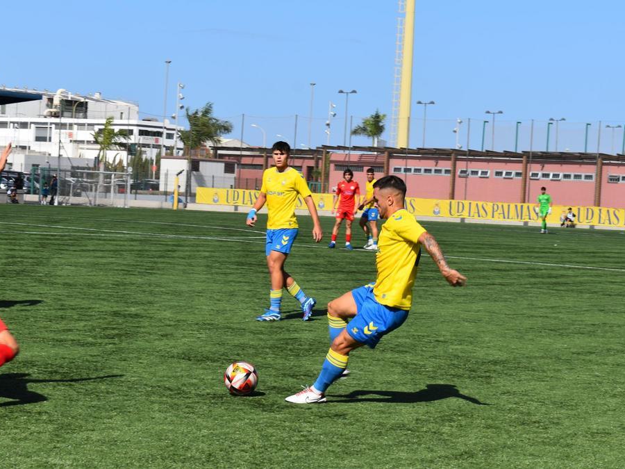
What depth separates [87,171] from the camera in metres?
55.1

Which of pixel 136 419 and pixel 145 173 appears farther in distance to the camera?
pixel 145 173

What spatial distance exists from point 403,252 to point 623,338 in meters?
4.94

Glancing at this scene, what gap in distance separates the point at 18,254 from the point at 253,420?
1255cm

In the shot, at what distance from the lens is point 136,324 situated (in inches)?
394

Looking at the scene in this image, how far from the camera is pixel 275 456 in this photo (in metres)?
5.35

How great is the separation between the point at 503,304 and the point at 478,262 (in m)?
7.16

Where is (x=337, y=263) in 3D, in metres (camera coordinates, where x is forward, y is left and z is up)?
(19.19, -0.51, -0.59)

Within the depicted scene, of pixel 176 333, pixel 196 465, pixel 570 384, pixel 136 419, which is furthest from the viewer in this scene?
pixel 176 333

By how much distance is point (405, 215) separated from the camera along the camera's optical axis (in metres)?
6.60

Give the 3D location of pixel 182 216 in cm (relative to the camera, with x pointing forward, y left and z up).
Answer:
(4037, 556, 78)

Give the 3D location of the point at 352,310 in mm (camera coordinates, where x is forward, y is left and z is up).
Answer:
(7205, -304, -578)

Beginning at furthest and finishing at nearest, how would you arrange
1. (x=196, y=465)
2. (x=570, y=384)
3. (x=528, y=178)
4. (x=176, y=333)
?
1. (x=528, y=178)
2. (x=176, y=333)
3. (x=570, y=384)
4. (x=196, y=465)

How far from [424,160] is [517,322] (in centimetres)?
5589

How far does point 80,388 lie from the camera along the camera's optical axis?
22.5 feet

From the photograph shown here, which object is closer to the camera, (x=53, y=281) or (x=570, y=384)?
(x=570, y=384)

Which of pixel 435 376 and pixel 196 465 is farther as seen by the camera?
pixel 435 376

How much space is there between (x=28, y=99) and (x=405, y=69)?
1241 inches

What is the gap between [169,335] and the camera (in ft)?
30.9

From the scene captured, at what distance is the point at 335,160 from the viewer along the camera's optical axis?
68.8 meters

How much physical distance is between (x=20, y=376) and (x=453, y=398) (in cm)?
330

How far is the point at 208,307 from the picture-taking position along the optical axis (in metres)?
11.6

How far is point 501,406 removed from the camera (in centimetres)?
694
